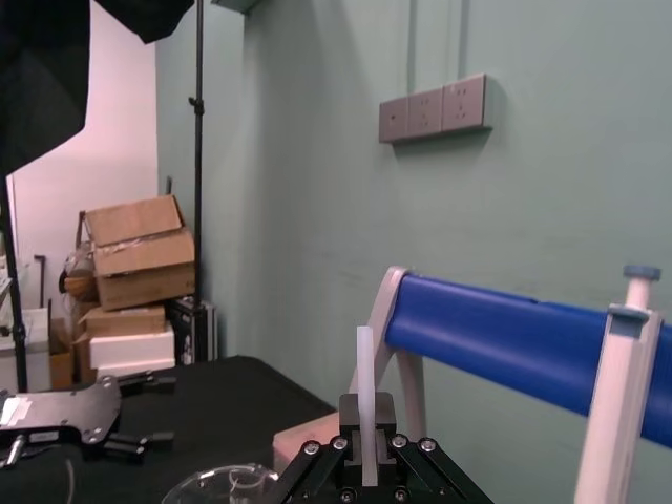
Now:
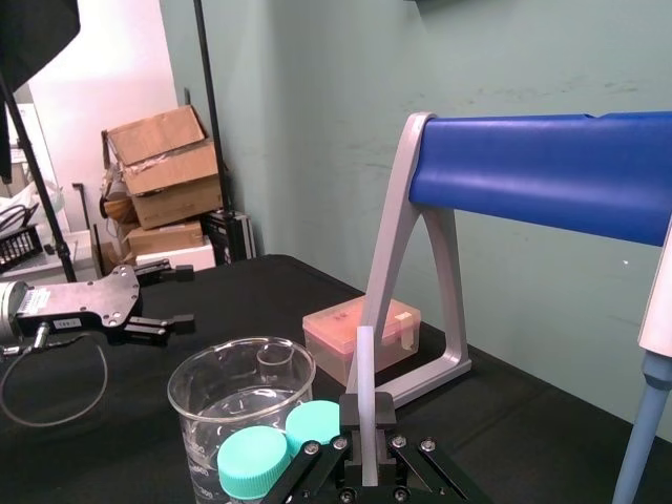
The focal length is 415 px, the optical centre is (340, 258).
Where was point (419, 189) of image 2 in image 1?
[395, 334]
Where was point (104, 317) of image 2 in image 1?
[84, 433]
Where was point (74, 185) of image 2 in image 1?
[35, 257]
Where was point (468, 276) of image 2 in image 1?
[430, 392]
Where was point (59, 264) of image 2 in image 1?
[11, 346]
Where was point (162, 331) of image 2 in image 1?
[140, 449]
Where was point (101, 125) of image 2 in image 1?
[78, 204]
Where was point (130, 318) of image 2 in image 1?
[110, 434]
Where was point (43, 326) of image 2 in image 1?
[19, 439]
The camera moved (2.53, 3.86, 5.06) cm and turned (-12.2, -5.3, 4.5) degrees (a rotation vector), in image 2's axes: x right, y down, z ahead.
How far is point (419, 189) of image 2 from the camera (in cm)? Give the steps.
Match in image 1: (395, 334)
Lens distortion: small
With the camera's turn undone = (395, 334) rotated by (12.2, 5.3, -4.5) degrees = (436, 239)
Disparity in y = 239 - 189 = 50 px
Pixels from centre = 239 - 258 = -19 px
Depth = (focal length · move down - pixels from centre · move ahead) / disparity = (415 · 3.86 - (-19) · 5.06) / 50 = (1601.9 - (-96.14)) / 50 = 1698.04 / 50 = 34.0 cm
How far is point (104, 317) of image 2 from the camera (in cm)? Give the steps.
Match in image 1: (84, 433)
Lens distortion: small
With the camera's turn undone = (84, 433) rotated by (12.2, 5.3, -4.5) degrees = (158, 346)
Disparity in x = 158 - 104 = 54 px
Pixels from centre = 158 - 340 = -182 px
Depth = (focal length · move right - pixels from centre · move ahead) / disparity = (415 · 2.53 - (-182) · 5.06) / 54 = (1049.95 - (-920.92)) / 54 = 1970.87 / 54 = 36.5 cm
